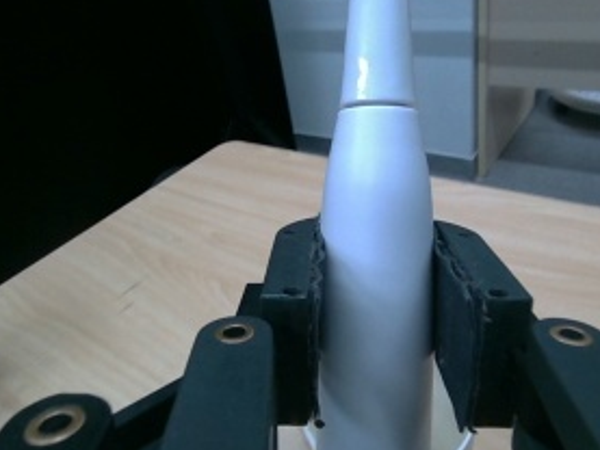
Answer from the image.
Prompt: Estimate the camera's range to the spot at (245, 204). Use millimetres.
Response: About 543 millimetres.

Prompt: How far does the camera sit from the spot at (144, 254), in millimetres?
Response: Looks like 505 millimetres.

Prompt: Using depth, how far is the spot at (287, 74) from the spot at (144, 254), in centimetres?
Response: Roughly 148.1 centimetres in a straight line.

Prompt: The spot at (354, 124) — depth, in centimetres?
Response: That's 9.5 centimetres.

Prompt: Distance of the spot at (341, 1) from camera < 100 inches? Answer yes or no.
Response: yes

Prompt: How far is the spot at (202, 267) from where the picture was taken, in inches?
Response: Depth: 18.3 inches.

